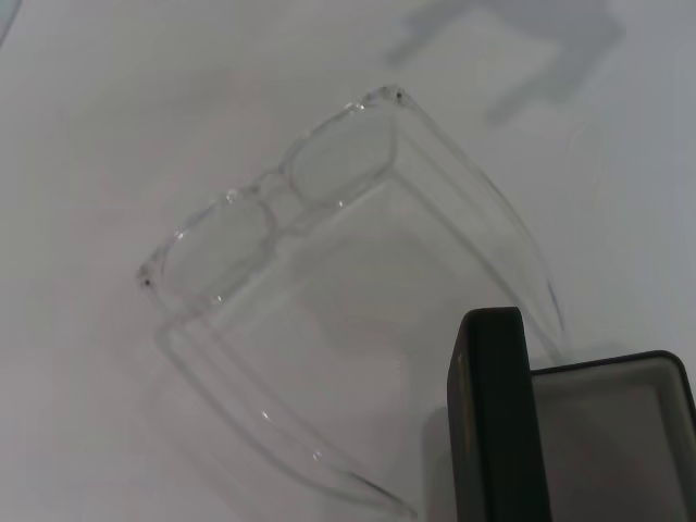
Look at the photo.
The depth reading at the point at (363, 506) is 257 millimeters.
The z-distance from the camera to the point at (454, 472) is 245 millimeters.
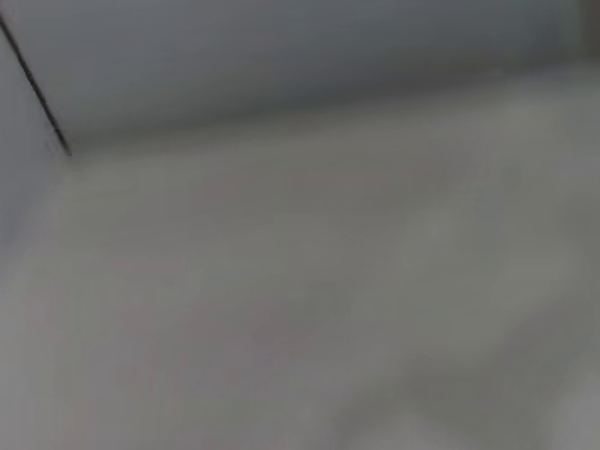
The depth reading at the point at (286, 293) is 560 millimeters.
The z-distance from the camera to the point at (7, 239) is 682 millimeters.
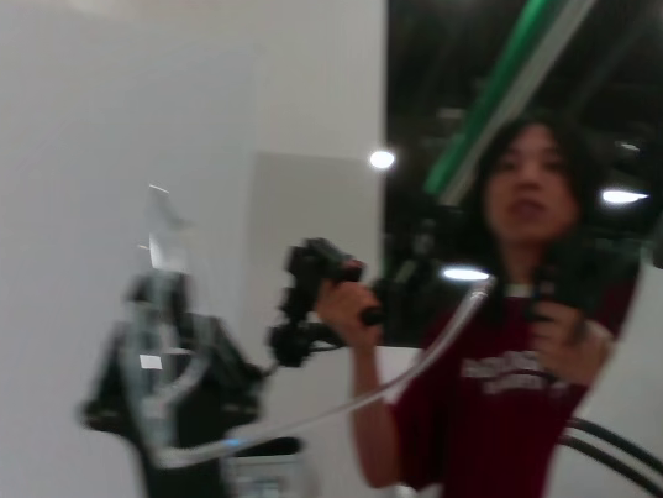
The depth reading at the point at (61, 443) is 788 millimeters.
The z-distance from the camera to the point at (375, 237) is 2024 millimeters.
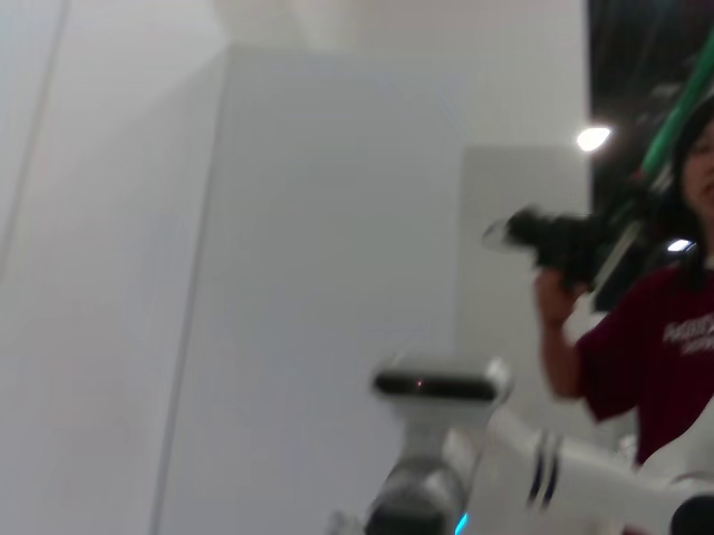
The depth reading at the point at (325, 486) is 936 millimeters.
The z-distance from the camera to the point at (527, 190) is 2066 millimeters.
